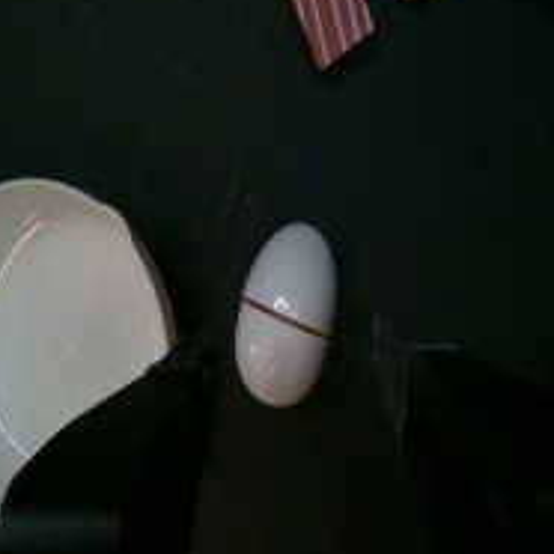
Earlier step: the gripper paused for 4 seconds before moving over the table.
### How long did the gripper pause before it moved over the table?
It paused for 4 seconds.

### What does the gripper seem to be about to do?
Probably pick up the egg-shaped object.

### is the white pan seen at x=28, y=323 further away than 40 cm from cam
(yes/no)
No

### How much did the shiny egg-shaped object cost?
Can't tell from the photo.

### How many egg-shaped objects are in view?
One.

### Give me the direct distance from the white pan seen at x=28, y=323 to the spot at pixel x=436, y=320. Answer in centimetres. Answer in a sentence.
They're about 18.9 cm apart.

